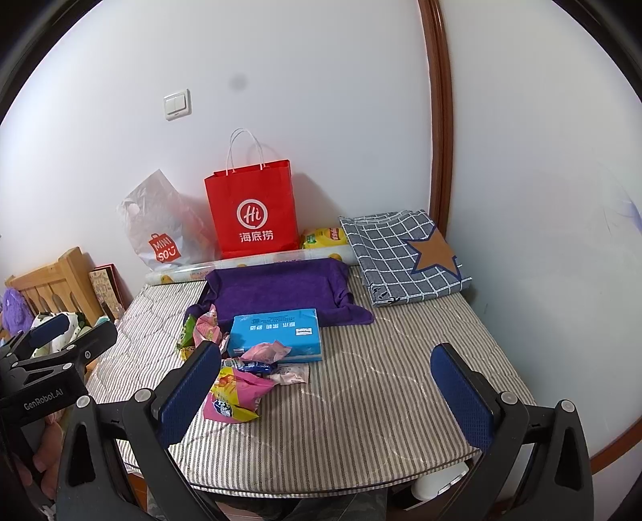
point (x=430, y=336) camera depth: 0.440 m.
point (x=206, y=311) depth: 0.506 m.
further back: point (x=155, y=363) or point (x=447, y=172): Point (x=447, y=172).
distant one of point (x=239, y=439), point (x=517, y=352): Point (x=517, y=352).
point (x=424, y=324) camera depth: 0.467 m.
point (x=206, y=311) distance from point (x=239, y=439): 0.307 m.
